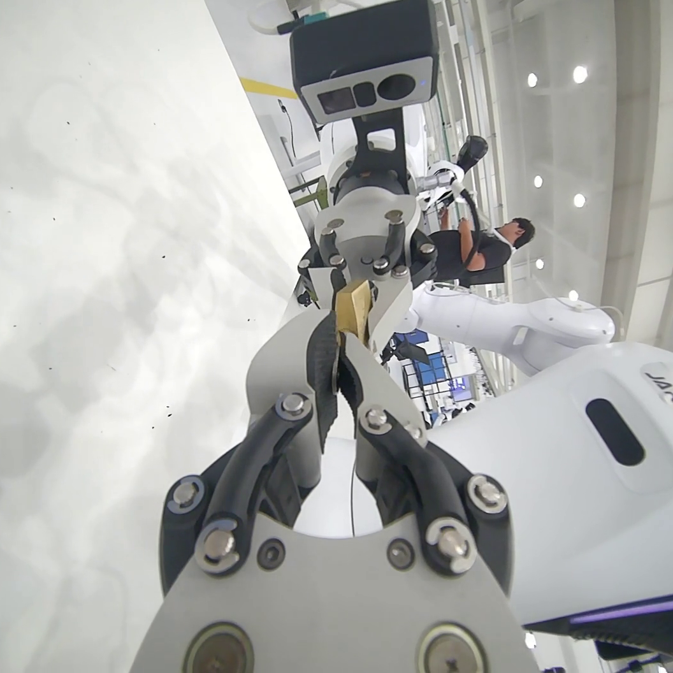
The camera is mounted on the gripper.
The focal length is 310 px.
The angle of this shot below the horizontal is 16°.
